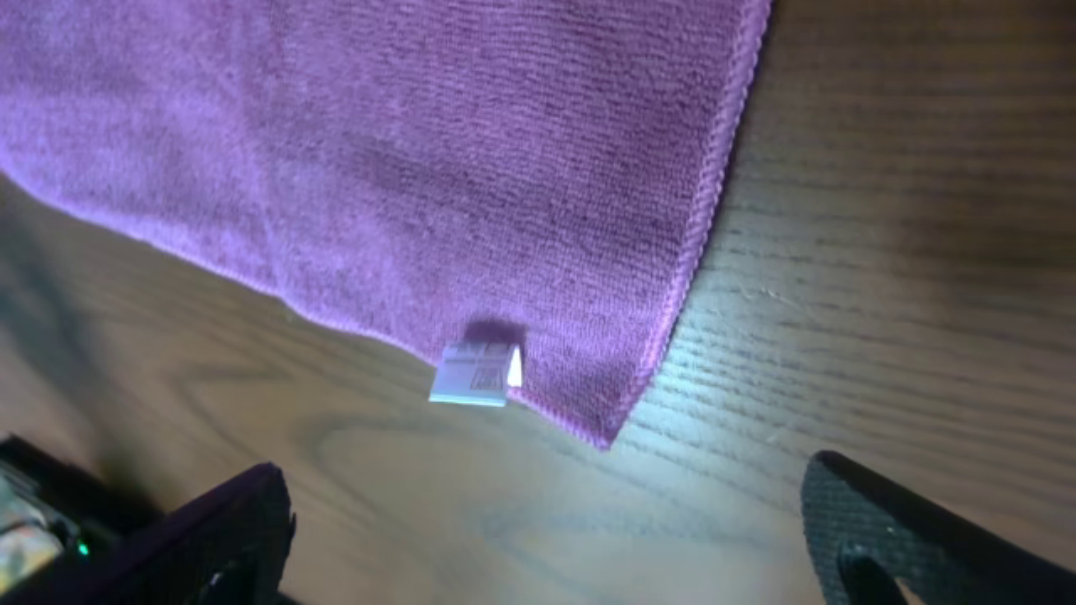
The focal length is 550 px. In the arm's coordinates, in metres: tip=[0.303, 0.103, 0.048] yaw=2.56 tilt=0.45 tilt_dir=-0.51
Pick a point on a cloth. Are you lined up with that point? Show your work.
Cloth: pixel (434, 165)
Spot straight below the gripper: (631, 344)
Error right in the image ≈ -0.060 m
Error up in the image ≈ 0.041 m
Image right, in the arm's axes = (cos(yaw), sin(yaw)) = (cos(2.56), sin(2.56)) = (-0.836, 0.549)
Image up, in the arm's axes = (-sin(yaw), cos(yaw)) = (-0.549, -0.836)
Move = error right × image right + error up × image up = -0.060 × (-0.836, 0.549) + 0.041 × (-0.549, -0.836) = (0.028, -0.067) m
New position = tip + move = (0.303, 0.103) + (0.028, -0.067) = (0.331, 0.036) m
Length of the move = √(0.028² + (-0.067)²) = 0.073 m
Lined up (within 0.02 m)? 0.073 ≥ 0.02, so no
